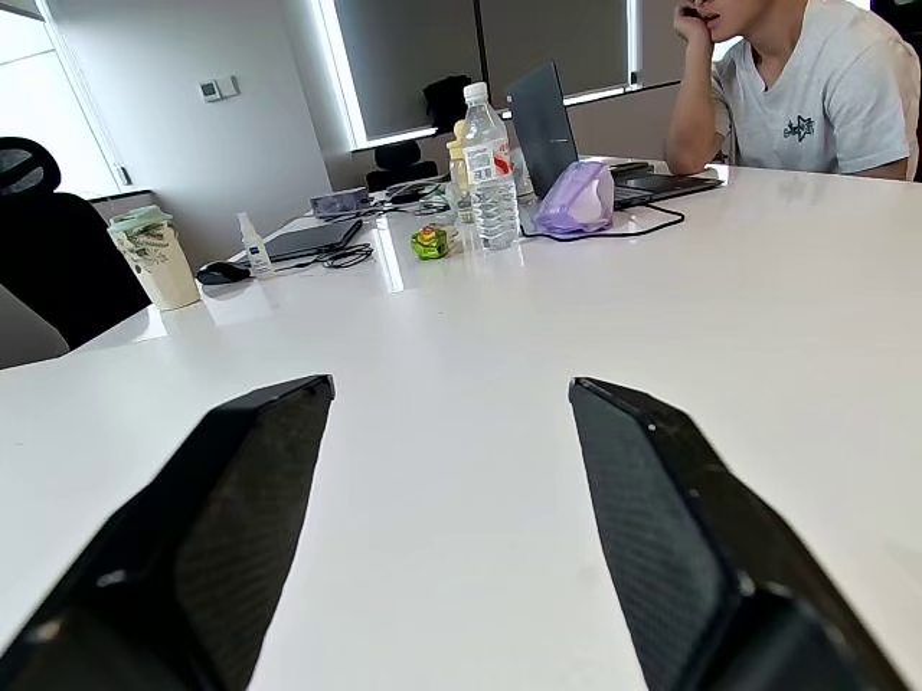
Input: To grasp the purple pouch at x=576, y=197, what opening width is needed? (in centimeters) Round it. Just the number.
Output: 11
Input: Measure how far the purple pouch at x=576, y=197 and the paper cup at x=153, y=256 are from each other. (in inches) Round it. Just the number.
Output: 25
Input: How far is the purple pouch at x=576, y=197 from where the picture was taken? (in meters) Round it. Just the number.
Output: 0.62
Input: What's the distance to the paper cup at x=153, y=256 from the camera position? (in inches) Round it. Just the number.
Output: 26
